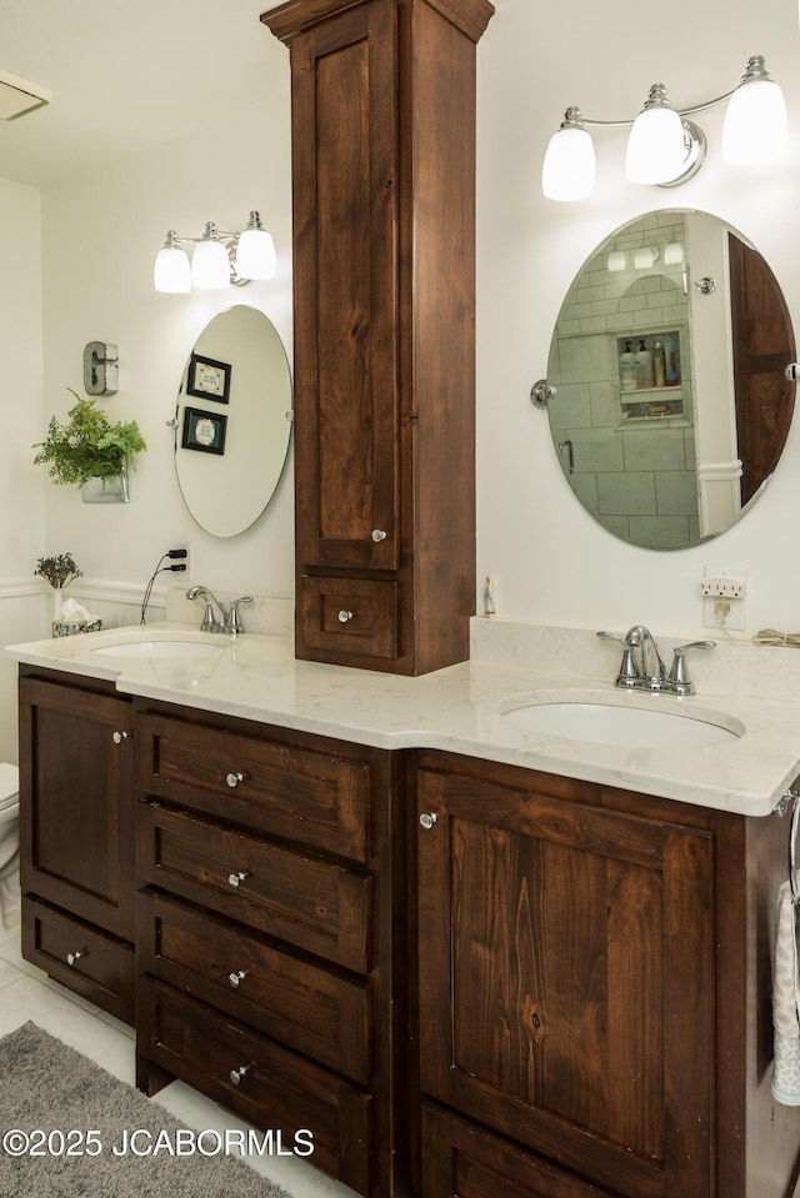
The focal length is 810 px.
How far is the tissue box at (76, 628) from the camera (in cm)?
277.9
